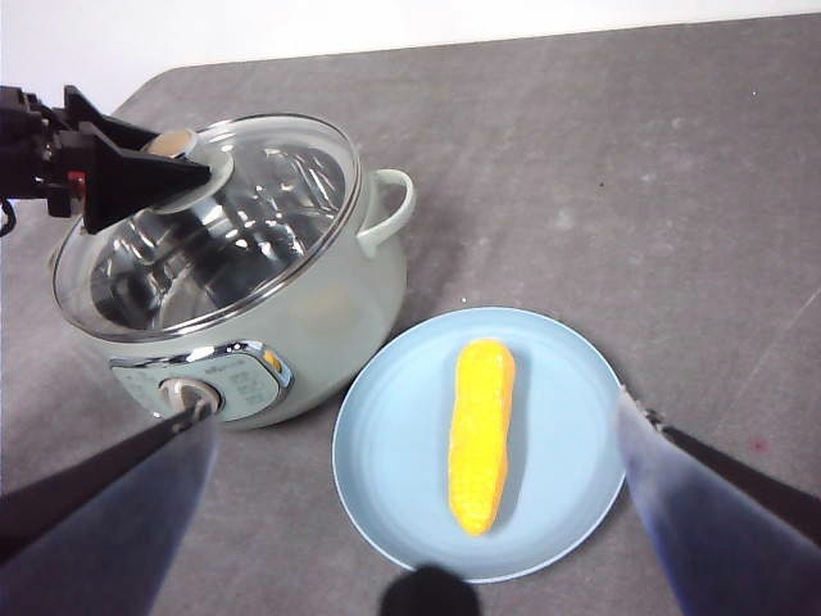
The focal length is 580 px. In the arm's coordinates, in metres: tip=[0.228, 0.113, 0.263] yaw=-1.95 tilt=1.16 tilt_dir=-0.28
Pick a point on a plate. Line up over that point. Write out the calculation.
Plate: at (386, 463)
Where the gripper would land: below the image
Offset right in the image ~ -0.079 m
Offset up in the image ~ 0.130 m
Image right, in the arm's axes = (cos(yaw), sin(yaw)) = (cos(-1.95), sin(-1.95)) = (-0.370, -0.929)
Image up, in the arm's axes = (-sin(yaw), cos(yaw)) = (0.929, -0.370)
Move = offset right * image right + offset up * image up = -0.079 * (-0.370, -0.929) + 0.130 * (0.929, -0.370) = (0.150, 0.025) m
New position = tip + move = (0.228, 0.113) + (0.150, 0.025) = (0.378, 0.138) m
Length of the move = sqrt(0.150**2 + 0.025**2) = 0.152 m
Lined up to begin with (within 0.02 m)? 0.152 >= 0.02, so no
